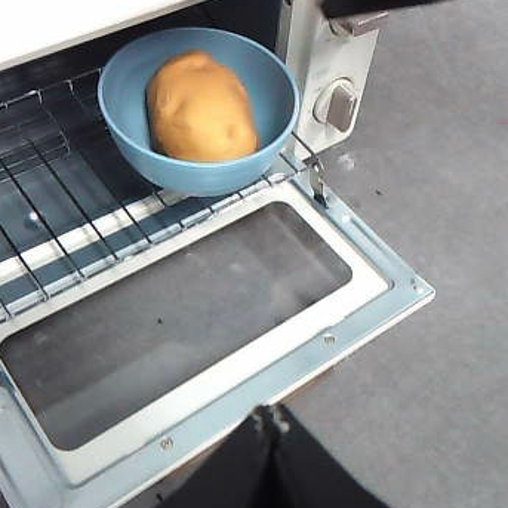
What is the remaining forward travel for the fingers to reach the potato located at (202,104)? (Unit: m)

Approx. 0.302 metres.

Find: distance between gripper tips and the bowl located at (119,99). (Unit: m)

Distance is 0.339 metres.

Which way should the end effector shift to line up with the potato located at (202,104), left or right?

Should be left.

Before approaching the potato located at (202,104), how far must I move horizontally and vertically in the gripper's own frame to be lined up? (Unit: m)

It's 0.041 metres to the left and 0.035 metres up.

